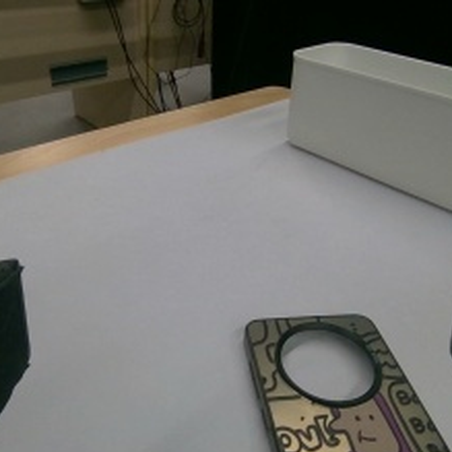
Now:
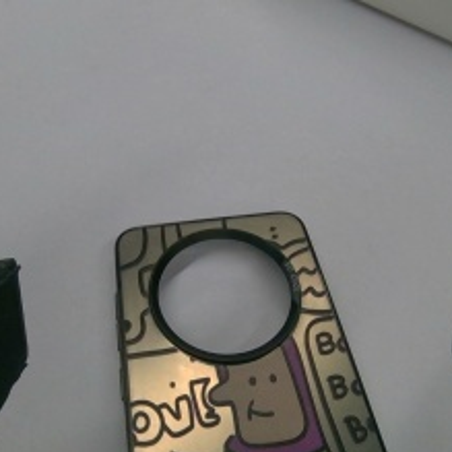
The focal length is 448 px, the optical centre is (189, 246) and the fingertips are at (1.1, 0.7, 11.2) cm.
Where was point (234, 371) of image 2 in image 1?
[344, 411]
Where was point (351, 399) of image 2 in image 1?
[429, 433]
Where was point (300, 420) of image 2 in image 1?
[395, 444]
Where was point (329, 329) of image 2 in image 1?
[404, 388]
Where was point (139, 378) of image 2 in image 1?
[278, 413]
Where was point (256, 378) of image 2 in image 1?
[360, 416]
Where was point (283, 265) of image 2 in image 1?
[365, 347]
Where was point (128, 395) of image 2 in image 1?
[273, 424]
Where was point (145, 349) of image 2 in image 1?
[279, 395]
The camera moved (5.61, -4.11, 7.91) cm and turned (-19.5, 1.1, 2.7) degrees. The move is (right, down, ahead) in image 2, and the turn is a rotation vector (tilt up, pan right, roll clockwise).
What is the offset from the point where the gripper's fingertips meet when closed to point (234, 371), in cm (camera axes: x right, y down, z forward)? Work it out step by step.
Match in image 1: (344, 411)
Lens distortion: small
Corrected for the turn = (344, 411) rotated by (19.5, -1.1, -2.7) degrees = (329, 245)
Shift in y = 245 - 371 = -126 px
Pixels from centre = 245 - 246 = -1 px
Depth = (focal length * move down - pixels from centre * move ahead) / shift = (448 * (-4.11) - (-1) * 7.91) / (-126) = (-1841.28 - (-7.91)) / (-126) = -1833.37 / (-126) = 14.6 cm
Right of the camera = (x - centre x) * depth / focal length = (234 - 189) * 14.6 / 448 = 1.5 cm
Down from the camera = (y - centre y) * depth / focal length = (371 - 246) * 14.6 / 448 = 4.1 cm
From the fingertips = (right, down, depth) - fingertips = (1.5, 4.1, 14.6) - (1.1, 0.7, 11.2) = (0.4, 3.4, 3.4) cm
Between the fingers? no
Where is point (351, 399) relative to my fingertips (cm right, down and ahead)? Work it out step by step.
Match in image 1: (429, 433)
Lens distortion: small
Corrected for the turn = (429, 433) rotated by (19.5, -1.1, -2.7) degrees = (406, 260)
Shift in y = 260 - 399 = -139 px
Pixels from centre = 260 - 246 = 14 px
Depth = (focal length * move down - pixels from centre * move ahead) / shift = (448 * (-4.11) - 14 * 7.91) / (-139) = (-1841.28 - 110.74) / (-139) = -1952.02 / (-139) = 14.0 cm
Right of the camera = (x - centre x) * depth / focal length = (351 - 189) * 14.0 / 448 = 5.1 cm
Down from the camera = (y - centre y) * depth / focal length = (399 - 246) * 14.0 / 448 = 4.8 cm
From the fingertips = (right, down, depth) - fingertips = (5.1, 4.8, 14.0) - (1.1, 0.7, 11.2) = (4.0, 4.1, 2.8) cm
Between the fingers? no
